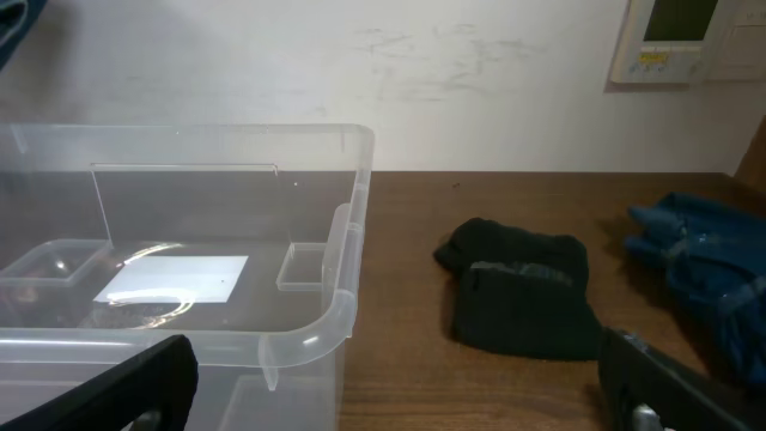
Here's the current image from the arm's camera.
Input: Determine if the end effector, advanced 30 cm along its pointing direction, would still be short of the black garment near (522, 316).
(A) Yes
(B) No
Output: (B) No
